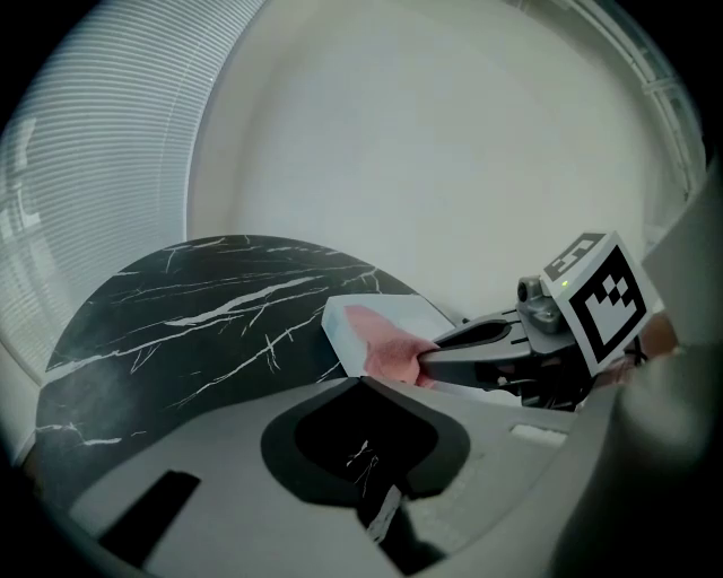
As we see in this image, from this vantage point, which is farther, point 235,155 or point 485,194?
point 235,155

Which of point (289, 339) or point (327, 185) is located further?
point (327, 185)

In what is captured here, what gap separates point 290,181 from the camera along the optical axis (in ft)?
2.526

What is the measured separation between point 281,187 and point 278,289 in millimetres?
792

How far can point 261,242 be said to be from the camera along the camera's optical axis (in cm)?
41.4

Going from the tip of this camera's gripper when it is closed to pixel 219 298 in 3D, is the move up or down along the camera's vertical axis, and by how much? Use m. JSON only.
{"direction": "up", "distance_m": 0.040}

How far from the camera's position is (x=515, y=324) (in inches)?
4.71

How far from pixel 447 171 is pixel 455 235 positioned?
0.296 m

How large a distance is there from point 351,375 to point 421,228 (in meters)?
0.733

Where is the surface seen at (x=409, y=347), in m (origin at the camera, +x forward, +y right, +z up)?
(0.159, 0.047, -0.056)

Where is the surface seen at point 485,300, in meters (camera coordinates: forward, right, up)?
(0.813, 0.678, -0.060)

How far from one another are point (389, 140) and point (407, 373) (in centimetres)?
88.2

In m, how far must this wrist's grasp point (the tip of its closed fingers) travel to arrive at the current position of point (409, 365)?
0.063

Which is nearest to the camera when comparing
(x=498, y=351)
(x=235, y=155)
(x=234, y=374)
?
(x=498, y=351)

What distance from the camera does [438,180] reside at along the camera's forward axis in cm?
64.2

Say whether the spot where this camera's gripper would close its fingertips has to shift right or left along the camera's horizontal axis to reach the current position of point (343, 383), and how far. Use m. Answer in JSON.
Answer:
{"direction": "left", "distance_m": 0.018}

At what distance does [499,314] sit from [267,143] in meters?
1.191

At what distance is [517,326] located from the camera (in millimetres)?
115

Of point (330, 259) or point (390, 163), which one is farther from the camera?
point (390, 163)

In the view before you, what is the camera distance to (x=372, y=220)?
2.557 ft

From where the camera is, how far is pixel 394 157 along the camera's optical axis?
2.106 feet

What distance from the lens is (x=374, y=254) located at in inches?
33.14

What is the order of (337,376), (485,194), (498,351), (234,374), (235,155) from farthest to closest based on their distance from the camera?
(235,155) → (485,194) → (337,376) → (234,374) → (498,351)

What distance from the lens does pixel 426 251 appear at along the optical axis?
0.781m

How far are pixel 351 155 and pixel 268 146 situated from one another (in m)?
0.492

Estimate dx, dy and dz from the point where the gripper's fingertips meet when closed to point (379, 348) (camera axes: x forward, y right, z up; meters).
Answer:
(0.045, 0.009, -0.001)

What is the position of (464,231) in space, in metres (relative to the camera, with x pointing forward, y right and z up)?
(0.705, 0.486, 0.272)
